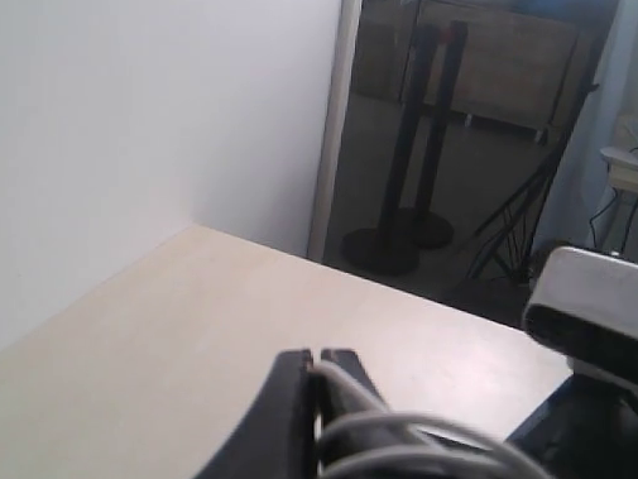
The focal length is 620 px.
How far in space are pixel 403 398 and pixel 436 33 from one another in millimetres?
1797

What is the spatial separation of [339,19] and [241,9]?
432mm

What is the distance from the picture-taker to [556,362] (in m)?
0.782

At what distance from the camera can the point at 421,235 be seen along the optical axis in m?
2.662

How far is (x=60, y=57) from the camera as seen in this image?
62.0 centimetres

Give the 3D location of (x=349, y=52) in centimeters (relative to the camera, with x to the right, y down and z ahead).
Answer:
(6.6, -40.5, 134.4)

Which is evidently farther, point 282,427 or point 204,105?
point 204,105

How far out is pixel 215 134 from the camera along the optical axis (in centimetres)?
96.0

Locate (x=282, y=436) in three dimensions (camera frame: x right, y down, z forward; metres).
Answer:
(-0.005, 0.027, 0.085)

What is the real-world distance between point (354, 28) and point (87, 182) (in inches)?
31.42

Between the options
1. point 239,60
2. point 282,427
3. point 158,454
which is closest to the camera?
point 282,427

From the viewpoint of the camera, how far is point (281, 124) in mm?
1181

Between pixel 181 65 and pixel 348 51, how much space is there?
601mm

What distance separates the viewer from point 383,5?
3574mm

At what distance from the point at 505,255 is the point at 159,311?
6.286 feet

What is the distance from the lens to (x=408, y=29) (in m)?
3.594

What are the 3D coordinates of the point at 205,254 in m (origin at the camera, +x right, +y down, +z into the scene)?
(-0.165, 0.022, 0.901)

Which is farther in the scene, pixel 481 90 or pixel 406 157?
pixel 481 90

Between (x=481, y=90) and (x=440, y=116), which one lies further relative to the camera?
(x=481, y=90)

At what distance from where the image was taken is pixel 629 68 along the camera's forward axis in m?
1.971

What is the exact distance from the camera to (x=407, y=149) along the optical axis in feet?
7.625

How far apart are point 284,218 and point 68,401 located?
2.582ft

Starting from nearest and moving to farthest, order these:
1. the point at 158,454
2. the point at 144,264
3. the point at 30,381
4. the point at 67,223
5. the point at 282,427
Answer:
the point at 282,427 < the point at 158,454 < the point at 30,381 < the point at 67,223 < the point at 144,264
